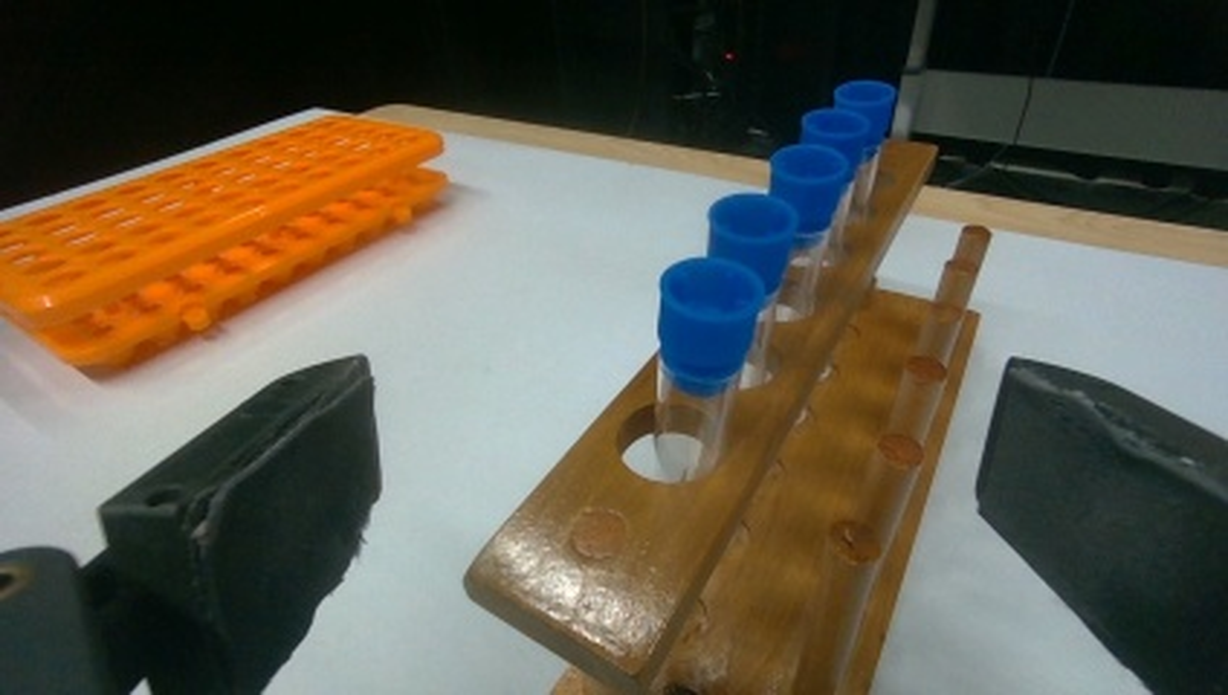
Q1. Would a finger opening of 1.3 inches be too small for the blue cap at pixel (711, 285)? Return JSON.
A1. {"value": false}

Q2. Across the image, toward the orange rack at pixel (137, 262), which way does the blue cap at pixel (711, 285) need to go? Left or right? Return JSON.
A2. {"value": "left"}

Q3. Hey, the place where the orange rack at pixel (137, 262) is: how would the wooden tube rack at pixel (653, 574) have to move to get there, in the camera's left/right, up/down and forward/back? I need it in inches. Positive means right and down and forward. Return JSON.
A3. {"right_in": -9.1, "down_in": -3.0, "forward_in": 7.5}

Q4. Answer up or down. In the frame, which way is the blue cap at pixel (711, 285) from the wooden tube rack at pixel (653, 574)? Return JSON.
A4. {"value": "up"}

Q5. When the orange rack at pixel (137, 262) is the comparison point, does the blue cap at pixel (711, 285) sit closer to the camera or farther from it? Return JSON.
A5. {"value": "closer"}

